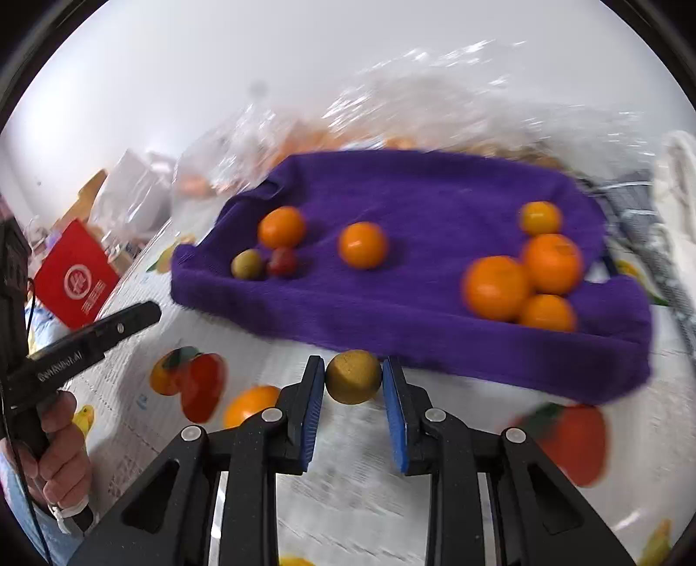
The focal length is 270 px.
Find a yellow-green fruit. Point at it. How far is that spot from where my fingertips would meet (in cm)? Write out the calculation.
Where the fingertips would meet: pixel (355, 370), depth ≈ 12.9 cm
Yellow-green fruit: pixel (353, 376), depth ≈ 11.2 cm
Forward = object depth - fingertip depth = 11.2 - 12.9 = -1.7 cm
Right of the fingertips ≈ -0.1 cm
Down from the fingertips ≈ -0.2 cm
Straight-line distance = √(forward² + right² + down²) = √((-1.7)² + (-0.1)² + (-0.2)²) = 1.7 cm
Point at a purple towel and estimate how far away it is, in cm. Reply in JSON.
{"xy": [435, 314], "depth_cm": 12.3}
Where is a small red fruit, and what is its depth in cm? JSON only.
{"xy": [282, 261], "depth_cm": 19.0}
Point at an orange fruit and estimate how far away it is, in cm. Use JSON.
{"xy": [250, 405], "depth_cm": 12.0}
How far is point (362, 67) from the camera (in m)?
0.267
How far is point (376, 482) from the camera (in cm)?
10.9
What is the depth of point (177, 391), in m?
0.157
